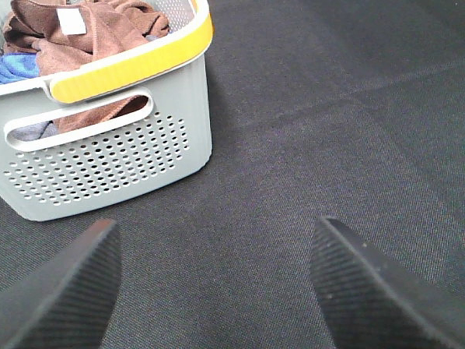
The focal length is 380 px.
In the left-right direction, the reddish-brown towel seen at (85,23) is displaced from the claw by 152 millimeters left.
Right now, the grey perforated basket seen at (116,163) is 271 millimeters from the gripper tips.
The along-axis distance from the fingertips to the reddish-brown towel seen at (85,23) works out to 393 millimeters.
For the fingers to point right at the reddish-brown towel seen at (85,23), the wrist-cam view says move up.
